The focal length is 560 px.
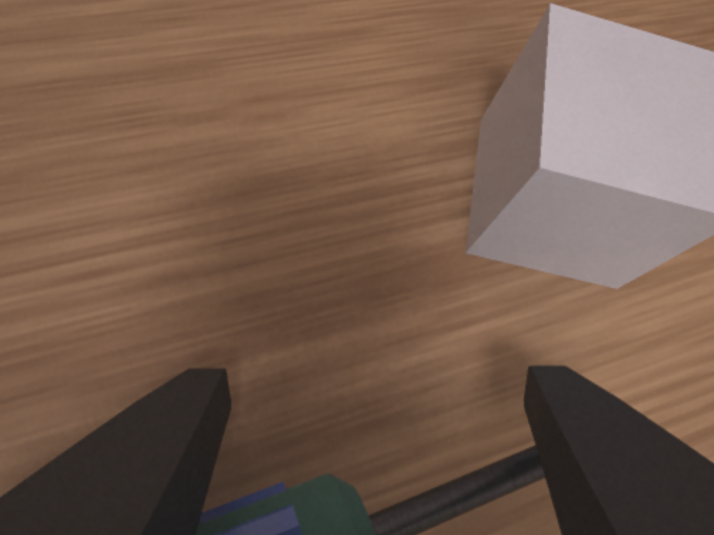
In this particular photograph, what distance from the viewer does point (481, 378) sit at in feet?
0.371

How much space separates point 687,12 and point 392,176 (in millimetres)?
111

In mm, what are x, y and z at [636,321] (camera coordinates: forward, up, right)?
(123, -12, 63)

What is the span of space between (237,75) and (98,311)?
6.0 cm

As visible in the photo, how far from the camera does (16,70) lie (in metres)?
0.122

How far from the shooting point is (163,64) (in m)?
0.128

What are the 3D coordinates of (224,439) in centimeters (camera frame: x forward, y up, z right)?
(10.2, -3.1, -2.3)

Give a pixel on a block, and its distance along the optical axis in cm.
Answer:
[603,152], 9.3 cm

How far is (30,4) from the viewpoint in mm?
128

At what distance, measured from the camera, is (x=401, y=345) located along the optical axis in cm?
11.3

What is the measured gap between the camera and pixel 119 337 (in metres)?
0.106

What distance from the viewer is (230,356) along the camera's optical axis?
107 millimetres

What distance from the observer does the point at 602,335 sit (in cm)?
12.1
